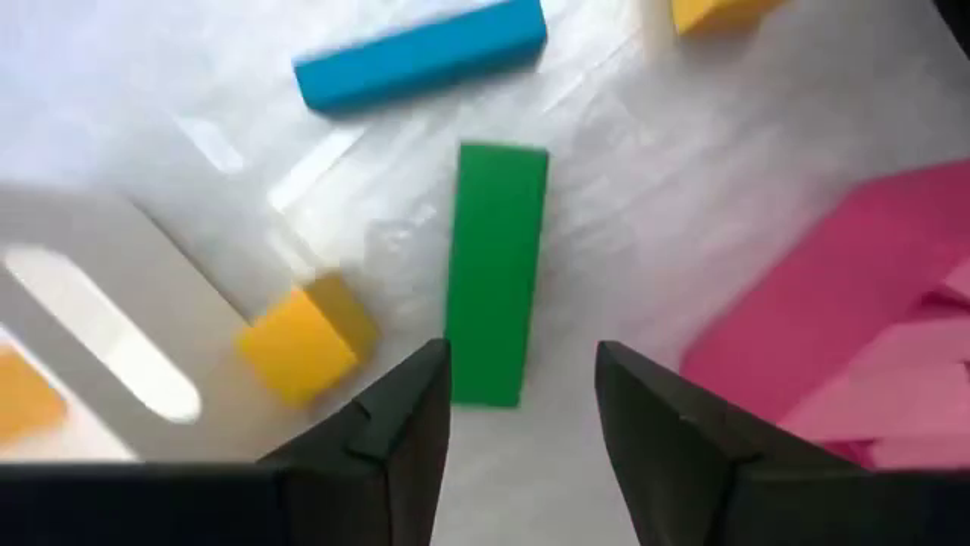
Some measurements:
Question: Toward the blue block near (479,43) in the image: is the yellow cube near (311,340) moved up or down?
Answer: up

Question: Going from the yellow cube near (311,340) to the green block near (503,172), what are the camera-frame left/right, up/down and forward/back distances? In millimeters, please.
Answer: 60 to the right, 52 up, 1 forward

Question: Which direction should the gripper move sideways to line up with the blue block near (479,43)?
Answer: left

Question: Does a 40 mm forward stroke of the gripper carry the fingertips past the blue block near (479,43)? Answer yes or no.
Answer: no

